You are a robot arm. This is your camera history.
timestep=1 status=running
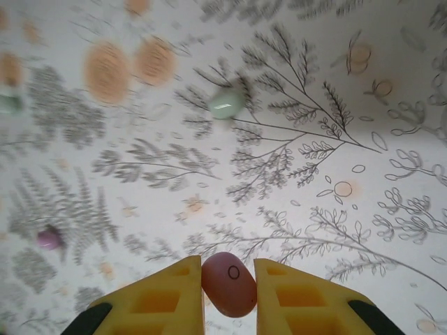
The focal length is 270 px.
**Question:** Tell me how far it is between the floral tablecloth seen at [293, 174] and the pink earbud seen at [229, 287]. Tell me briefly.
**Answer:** Around 9.2 centimetres, point to point.

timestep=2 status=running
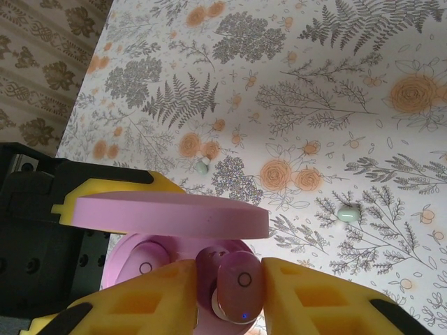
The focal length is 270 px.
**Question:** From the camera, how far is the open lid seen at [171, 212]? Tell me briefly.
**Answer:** About 6.5 centimetres from the camera.

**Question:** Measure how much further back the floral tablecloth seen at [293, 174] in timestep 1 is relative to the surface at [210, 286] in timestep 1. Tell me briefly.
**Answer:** Roughly 7.6 centimetres farther from the camera.

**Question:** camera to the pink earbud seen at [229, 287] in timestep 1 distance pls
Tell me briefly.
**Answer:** Approximately 8.1 centimetres.

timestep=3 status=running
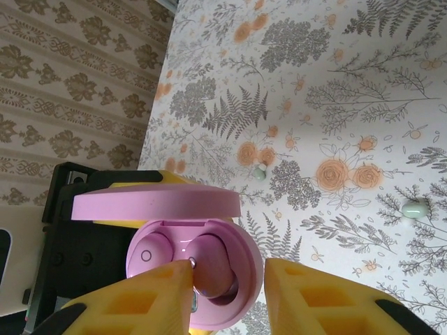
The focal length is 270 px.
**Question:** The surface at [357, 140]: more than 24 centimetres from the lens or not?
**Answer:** yes

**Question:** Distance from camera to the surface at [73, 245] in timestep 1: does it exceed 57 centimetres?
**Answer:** no

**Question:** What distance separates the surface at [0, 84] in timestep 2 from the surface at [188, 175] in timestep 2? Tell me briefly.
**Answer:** 46.6 centimetres or so.

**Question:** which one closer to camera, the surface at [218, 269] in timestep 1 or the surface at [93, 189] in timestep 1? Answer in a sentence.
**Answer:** That's the surface at [218, 269] in timestep 1.

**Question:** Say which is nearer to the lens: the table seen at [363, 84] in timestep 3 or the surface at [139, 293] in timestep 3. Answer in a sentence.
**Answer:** It looks like the surface at [139, 293] in timestep 3 is nearer.

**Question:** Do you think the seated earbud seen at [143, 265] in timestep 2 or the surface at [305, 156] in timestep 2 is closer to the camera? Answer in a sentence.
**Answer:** The seated earbud seen at [143, 265] in timestep 2 sits closer.

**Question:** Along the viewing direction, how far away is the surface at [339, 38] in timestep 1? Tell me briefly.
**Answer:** Depth: 13.3 centimetres.

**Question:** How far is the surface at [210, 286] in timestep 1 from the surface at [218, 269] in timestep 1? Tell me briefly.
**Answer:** 0.6 centimetres or so.

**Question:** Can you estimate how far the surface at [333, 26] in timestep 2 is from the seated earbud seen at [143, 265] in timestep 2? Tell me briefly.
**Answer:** Estimated: 37.8 centimetres.

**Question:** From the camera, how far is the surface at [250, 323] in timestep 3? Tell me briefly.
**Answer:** Approximately 38.4 centimetres.

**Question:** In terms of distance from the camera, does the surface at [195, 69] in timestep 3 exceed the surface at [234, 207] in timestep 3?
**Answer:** yes

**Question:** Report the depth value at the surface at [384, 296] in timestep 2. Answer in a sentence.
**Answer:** That's 6.5 centimetres.

